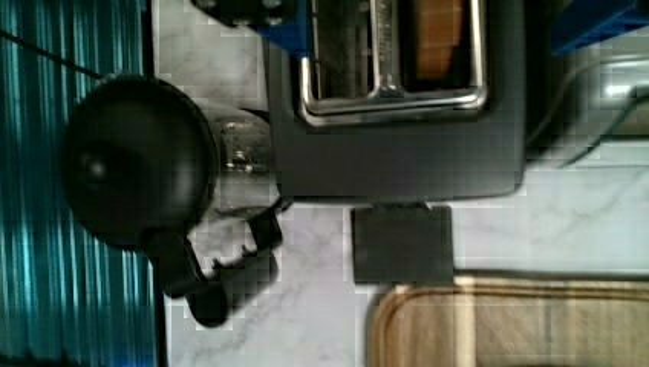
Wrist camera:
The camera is 43.0 cm above the counter.
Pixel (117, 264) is 0.0 cm above the counter.
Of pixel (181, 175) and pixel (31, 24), pixel (31, 24) is lower.
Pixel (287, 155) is 18.1 cm above the counter.
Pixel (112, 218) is 20.0 cm above the counter.
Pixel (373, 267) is 14.7 cm above the counter.
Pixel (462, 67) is 17.6 cm above the counter.
